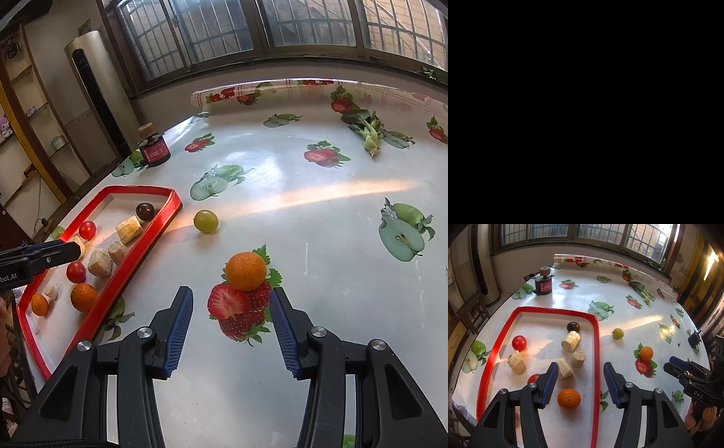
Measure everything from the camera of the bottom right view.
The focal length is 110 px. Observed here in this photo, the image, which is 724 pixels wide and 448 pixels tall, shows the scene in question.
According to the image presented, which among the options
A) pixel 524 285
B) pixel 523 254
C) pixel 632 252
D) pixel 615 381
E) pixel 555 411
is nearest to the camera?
pixel 615 381

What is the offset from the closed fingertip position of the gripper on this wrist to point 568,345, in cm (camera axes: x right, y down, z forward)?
(-2.1, -1.9, 6.8)

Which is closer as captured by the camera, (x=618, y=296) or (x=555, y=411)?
(x=555, y=411)

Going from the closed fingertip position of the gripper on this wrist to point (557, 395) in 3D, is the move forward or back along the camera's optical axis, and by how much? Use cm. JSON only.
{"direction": "forward", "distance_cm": 2.9}

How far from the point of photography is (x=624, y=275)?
500mm

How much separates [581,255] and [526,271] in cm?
84.7

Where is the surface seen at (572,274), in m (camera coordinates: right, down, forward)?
(-0.037, -0.295, 0.444)

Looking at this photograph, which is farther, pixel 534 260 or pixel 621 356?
pixel 534 260

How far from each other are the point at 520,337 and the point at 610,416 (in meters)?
0.224

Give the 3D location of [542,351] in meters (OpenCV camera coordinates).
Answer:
(-0.076, 0.029, 0.203)

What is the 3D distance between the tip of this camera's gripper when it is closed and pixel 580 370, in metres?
0.068

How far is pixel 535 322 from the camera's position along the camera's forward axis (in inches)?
9.66

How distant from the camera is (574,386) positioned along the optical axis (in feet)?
0.566

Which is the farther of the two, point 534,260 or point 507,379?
point 534,260

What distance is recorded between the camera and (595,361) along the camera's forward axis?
0.190 m

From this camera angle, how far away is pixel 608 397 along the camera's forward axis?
0.168 m

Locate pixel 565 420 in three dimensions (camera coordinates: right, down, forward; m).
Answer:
(-0.025, 0.137, 0.134)

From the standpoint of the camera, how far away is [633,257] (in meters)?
0.875

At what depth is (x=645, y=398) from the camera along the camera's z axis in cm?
6.2

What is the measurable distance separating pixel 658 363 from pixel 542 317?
331mm

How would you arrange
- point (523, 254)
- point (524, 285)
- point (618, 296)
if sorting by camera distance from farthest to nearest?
point (523, 254) > point (618, 296) > point (524, 285)

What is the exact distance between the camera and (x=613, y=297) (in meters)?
0.361

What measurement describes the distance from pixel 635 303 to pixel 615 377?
38.3 cm

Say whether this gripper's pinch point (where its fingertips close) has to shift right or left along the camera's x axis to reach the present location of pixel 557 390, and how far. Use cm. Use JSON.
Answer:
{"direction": "left", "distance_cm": 4.0}

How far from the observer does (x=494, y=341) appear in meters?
0.195

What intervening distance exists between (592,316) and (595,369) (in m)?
0.123

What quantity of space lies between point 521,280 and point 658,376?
1.911 meters
